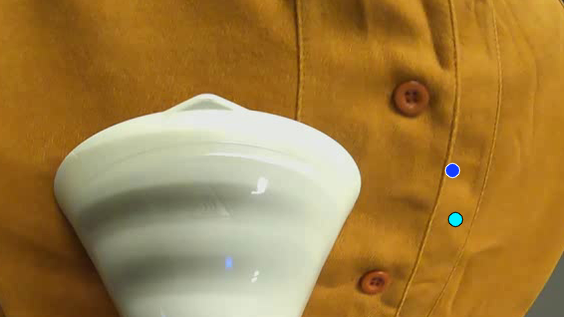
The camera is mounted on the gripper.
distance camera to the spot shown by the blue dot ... 14.2 cm
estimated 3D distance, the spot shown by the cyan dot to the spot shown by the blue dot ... 3.1 cm
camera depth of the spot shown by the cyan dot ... 15.1 cm
